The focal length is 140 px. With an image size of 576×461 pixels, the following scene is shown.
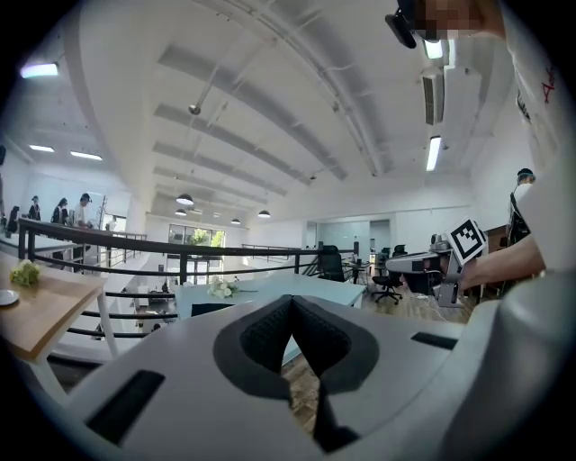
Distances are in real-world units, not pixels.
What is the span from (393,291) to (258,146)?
506.0cm

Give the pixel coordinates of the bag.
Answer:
(209, 310)

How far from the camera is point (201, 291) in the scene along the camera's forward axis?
695mm

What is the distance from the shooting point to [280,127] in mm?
2550

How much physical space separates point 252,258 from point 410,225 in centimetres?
691.6

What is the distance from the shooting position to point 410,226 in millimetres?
3191

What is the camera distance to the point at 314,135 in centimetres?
295.7

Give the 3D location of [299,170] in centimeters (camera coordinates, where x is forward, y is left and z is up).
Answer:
(481.1, -35.3, 214.2)

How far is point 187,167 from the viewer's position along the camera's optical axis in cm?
395.5

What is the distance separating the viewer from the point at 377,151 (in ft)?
9.491

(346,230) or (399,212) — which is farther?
(346,230)

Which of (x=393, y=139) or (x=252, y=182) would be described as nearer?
(x=393, y=139)

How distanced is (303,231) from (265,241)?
2024mm

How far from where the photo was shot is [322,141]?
3.140 metres

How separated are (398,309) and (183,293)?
303.1 centimetres

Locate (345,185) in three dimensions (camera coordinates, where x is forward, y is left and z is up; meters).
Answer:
(4.729, -2.059, 1.576)

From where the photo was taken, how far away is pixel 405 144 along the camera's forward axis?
2.428 m

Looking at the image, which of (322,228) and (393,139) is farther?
(322,228)
